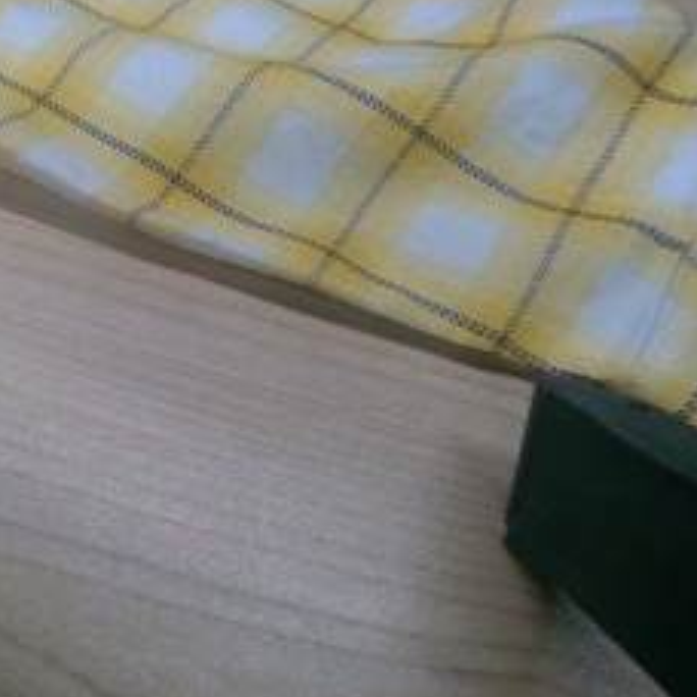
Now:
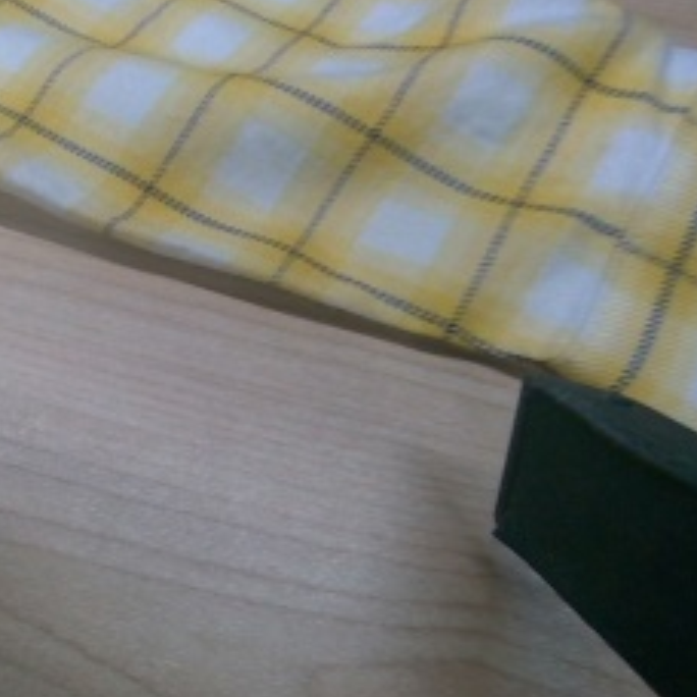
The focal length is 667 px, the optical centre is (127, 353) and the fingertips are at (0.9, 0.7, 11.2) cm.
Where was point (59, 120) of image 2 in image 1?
[81, 102]
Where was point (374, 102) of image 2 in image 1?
[421, 97]
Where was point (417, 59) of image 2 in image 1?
[466, 55]
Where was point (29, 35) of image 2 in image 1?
[50, 13]
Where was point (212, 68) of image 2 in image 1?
[247, 56]
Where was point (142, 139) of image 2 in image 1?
[170, 125]
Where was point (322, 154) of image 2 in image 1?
[363, 150]
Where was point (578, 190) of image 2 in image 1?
[638, 200]
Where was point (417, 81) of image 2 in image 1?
[467, 77]
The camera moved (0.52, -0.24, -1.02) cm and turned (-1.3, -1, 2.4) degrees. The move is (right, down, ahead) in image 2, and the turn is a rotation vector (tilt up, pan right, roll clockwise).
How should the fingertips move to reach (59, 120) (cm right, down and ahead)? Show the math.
In image 1: (81, 102)
Lens distortion: small
Corrected for the turn = (81, 102) rotated by (1.3, 1, -2.4) degrees = (81, 87)
Parallax in y = 87 - 120 = -33 px
Pixels from centre = 87 - 353 = -266 px
Depth = (focal length * move down - pixels from centre * move ahead) / parallax = (667 * (-0.24) - (-266) * (-1.02)) / (-33) = (-160.08 - 271.32) / (-33) = -431.4 / (-33) = 13.1 cm
Right of the camera = (x - centre x) * depth / focal length = (59 - 127) * 13.1 / 667 = -1.3 cm
Down from the camera = (y - centre y) * depth / focal length = (120 - 353) * 13.1 / 667 = -4.6 cm
Offset = (right, down, depth) - fingertips = (-1.3, -4.6, 13.1) - (0.9, 0.7, 11.2) = (-2.2, -5.3, 1.9) cm
Between the fingers? no
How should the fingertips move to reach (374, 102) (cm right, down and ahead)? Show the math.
In image 1: (421, 97)
Lens distortion: small
Corrected for the turn = (421, 97) rotated by (1.3, 1, -2.4) degrees = (426, 65)
Parallax in x = 426 - 374 = 52 px
Pixels from centre = 426 - 127 = 299 px
Depth = (focal length * move right - pixels from centre * move ahead) / parallax = (667 * 0.52 - 299 * (-1.02)) / 52 = (346.84 - (-304.98)) / 52 = 651.82 / 52 = 12.5 cm
Right of the camera = (x - centre x) * depth / focal length = (374 - 127) * 12.5 / 667 = 4.6 cm
Down from the camera = (y - centre y) * depth / focal length = (102 - 353) * 12.5 / 667 = -4.7 cm
Offset = (right, down, depth) - fingertips = (4.6, -4.7, 12.5) - (0.9, 0.7, 11.2) = (3.7, -5.4, 1.3) cm
Between the fingers? no
